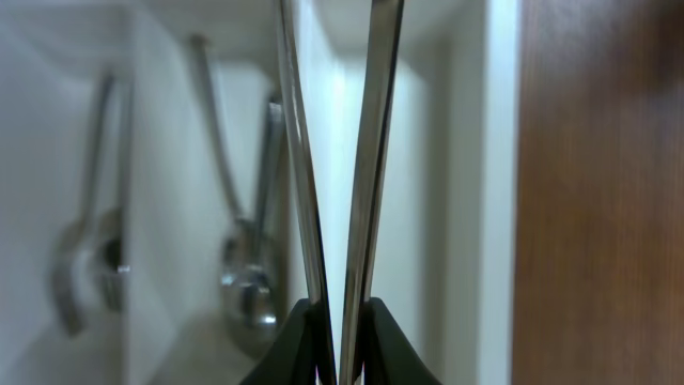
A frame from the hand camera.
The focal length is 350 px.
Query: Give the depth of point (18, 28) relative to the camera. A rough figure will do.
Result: 23 cm.
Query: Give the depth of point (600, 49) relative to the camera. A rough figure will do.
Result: 21 cm.
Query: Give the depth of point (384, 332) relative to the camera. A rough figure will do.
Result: 7 cm.
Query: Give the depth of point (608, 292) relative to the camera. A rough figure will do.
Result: 21 cm.
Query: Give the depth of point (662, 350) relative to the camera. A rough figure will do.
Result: 21 cm.
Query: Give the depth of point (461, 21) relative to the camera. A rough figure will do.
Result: 20 cm.
